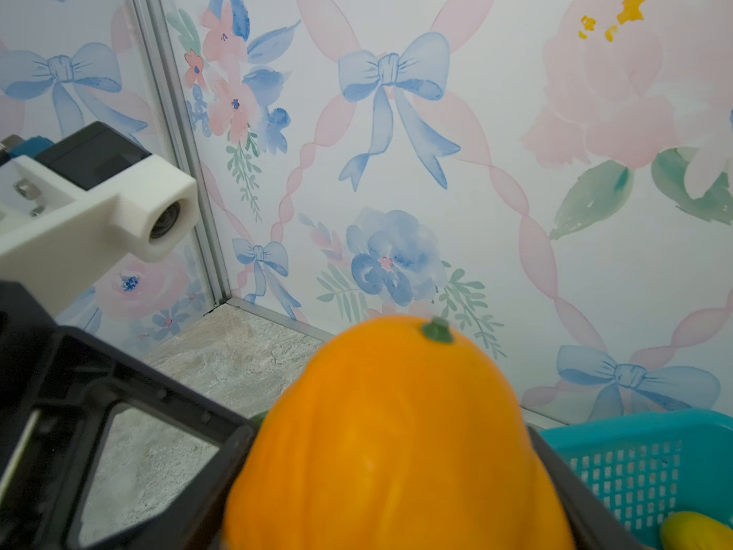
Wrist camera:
**Question:** If the gripper closed right now aiming at the yellow fruit located at (695, 535), on which side of the yellow fruit located at (695, 535), from the camera's view, would the gripper close, left or right?
**Answer:** left

**Question:** If a curtain were drawn across the photo starting from the left edge, would the teal basket located at (677, 461) be hidden before the centre is?
**Answer:** no

